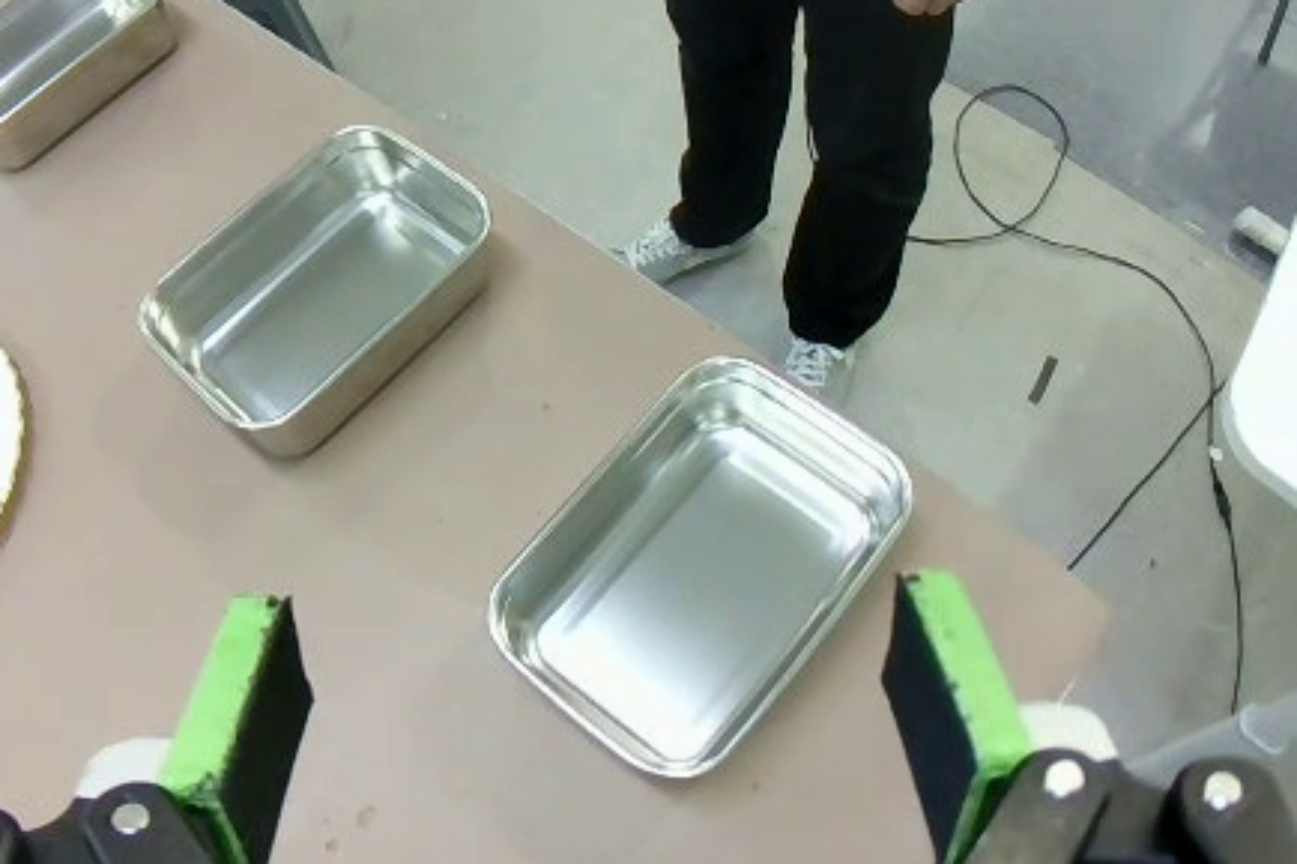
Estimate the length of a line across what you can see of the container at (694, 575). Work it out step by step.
True size ≈ 18.4 cm
Edge pixels: (574, 715), (827, 412)
Apparent size = √((827 − 574)² + (715 − 412)²) = 395 px
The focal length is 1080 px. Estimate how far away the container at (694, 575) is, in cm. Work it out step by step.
Distance = focal length × true size / apparent size = 1080 × 18.4 / 395 = 50.3 cm
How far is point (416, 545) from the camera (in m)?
0.539
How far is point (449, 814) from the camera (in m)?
0.465
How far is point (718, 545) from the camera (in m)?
0.520
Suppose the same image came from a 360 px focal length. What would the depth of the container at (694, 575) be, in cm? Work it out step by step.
Distance = focal length × true size / apparent size = 360 × 18.4 / 395 = 16.8 cm
